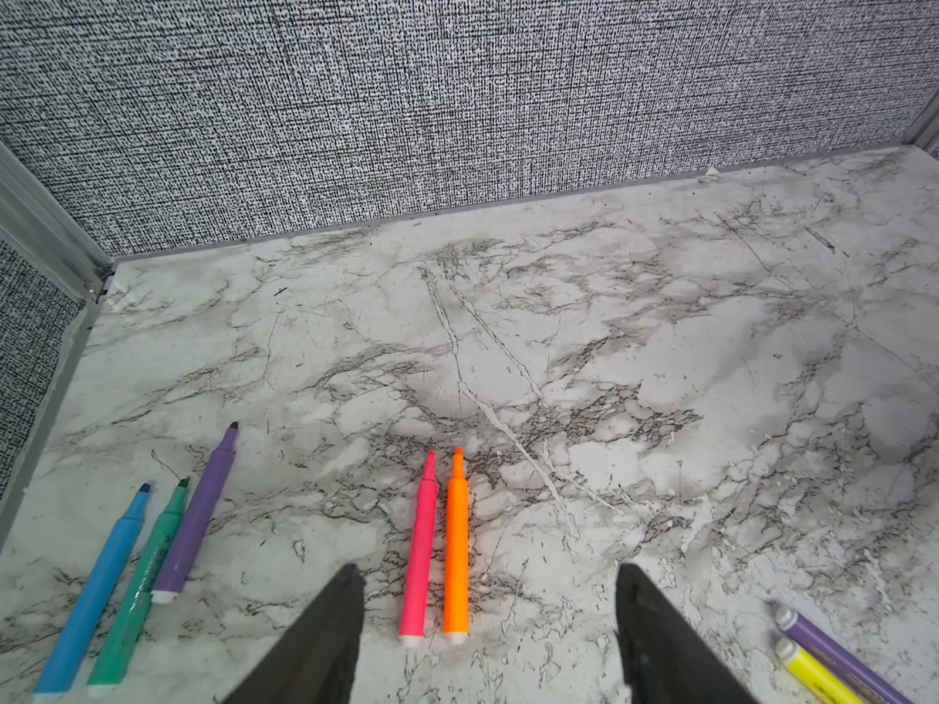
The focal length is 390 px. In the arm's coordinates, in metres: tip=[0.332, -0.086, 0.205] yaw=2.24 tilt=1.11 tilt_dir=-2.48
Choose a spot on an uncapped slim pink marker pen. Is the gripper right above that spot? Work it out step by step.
Uncapped slim pink marker pen: pixel (421, 548)
Going straight down, the gripper lands at: (482, 637)
Offset right in the image: about -0.042 m
Offset up in the image: about 0.047 m
Image right, in the arm's axes = (cos(yaw), sin(yaw)) = (cos(2.24), sin(2.24)) = (-0.620, 0.784)
Image up, in the arm's axes = (-sin(yaw), cos(yaw)) = (-0.784, -0.620)
Move = offset right * image right + offset up * image up = -0.042 * (-0.620, 0.784) + 0.047 * (-0.784, -0.620) = (-0.011, -0.062) m
Goal = tip + move = (0.332, -0.086) + (-0.011, -0.062) = (0.321, -0.148) m
Distance to move = sqrt((-0.011)^2 + (-0.062)^2) = 0.063 m
Lined up (within 0.02 m)? 0.063 >= 0.02, so no
